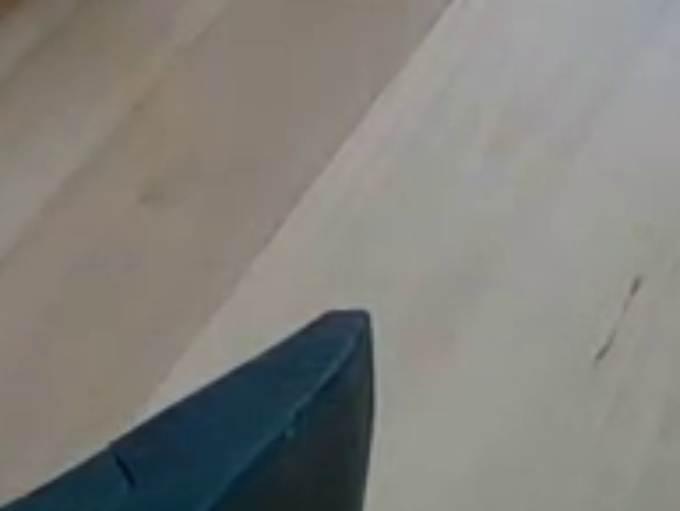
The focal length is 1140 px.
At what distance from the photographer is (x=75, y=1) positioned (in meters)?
0.291

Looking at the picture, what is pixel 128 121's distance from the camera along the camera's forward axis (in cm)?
27.0

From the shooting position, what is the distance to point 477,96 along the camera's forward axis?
26.0 cm

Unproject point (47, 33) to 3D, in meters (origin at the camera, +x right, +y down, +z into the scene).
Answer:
(-0.069, -0.054, 0.287)

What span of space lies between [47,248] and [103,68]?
0.158 feet

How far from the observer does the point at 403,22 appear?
274mm

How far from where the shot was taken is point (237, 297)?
24.5cm

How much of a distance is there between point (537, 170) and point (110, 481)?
7.26 inches

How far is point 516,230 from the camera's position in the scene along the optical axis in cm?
24.3

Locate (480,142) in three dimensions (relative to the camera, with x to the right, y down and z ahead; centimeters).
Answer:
(3.2, -2.5, 25.4)

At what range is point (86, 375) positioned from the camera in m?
0.241

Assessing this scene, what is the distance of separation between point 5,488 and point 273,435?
0.163 m

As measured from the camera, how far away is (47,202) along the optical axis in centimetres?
26.3

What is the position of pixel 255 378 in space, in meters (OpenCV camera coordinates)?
(-0.006, 0.010, 0.094)

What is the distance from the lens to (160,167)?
0.263 m

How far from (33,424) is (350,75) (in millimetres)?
102
